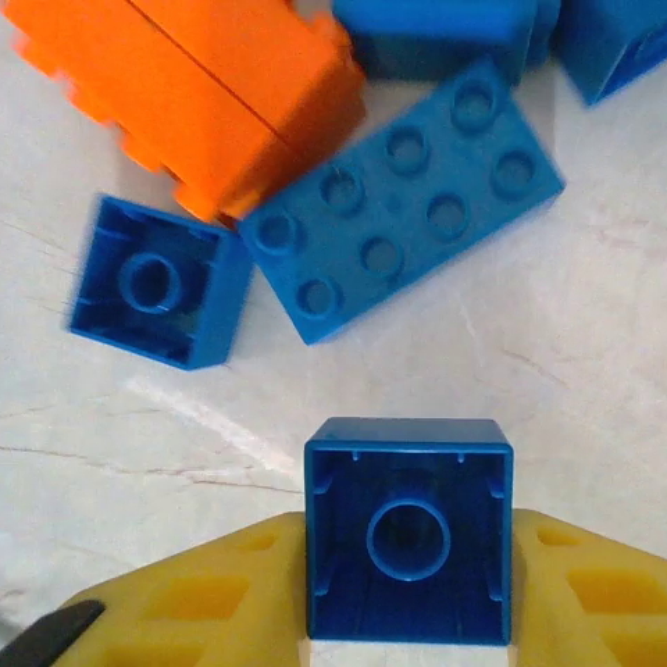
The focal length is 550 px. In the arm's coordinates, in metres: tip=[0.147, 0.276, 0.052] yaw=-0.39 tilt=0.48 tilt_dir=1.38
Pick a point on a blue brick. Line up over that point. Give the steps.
Blue brick: at (409, 496)
Going straight down, the gripper lands at: (406, 541)
Error right in the image ≈ 0.002 m
Error up in the image ≈ 0.011 m
Image right, in the arm's axes = (cos(yaw), sin(yaw)) = (cos(-0.39), sin(-0.39)) = (0.925, -0.380)
Image up, in the arm's axes = (-sin(yaw), cos(yaw)) = (0.380, 0.925)
Move = error right × image right + error up × image up = 0.002 × (0.925, -0.380) + 0.011 × (0.380, 0.925) = (0.006, 0.009) m
New position = tip + move = (0.147, 0.276) + (0.006, 0.009) = (0.153, 0.285) m
Length of the move = √(0.006² + 0.009²) = 0.011 m
Already lined up (within 0.02 m)? 0.011 < 0.02, so yes
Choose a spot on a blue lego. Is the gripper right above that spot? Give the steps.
Blue lego: at (164, 281)
Going straight down, the gripper lands at: (406, 541)
Error right in the image ≈ -0.060 m
Error up in the image ≈ 0.049 m
Image right, in the arm's axes = (cos(yaw), sin(yaw)) = (cos(-0.39), sin(-0.39)) = (0.925, -0.380)
Image up, in the arm's axes = (-sin(yaw), cos(yaw)) = (0.380, 0.925)
Move = error right × image right + error up × image up = -0.060 × (0.925, -0.380) + 0.049 × (0.380, 0.925) = (-0.037, 0.068) m
New position = tip + move = (0.147, 0.276) + (-0.037, 0.068) = (0.110, 0.344) m
Length of the move = √((-0.037)² + 0.068²) = 0.077 m
Lined up (within 0.02 m)? 0.077 ≥ 0.02, so no
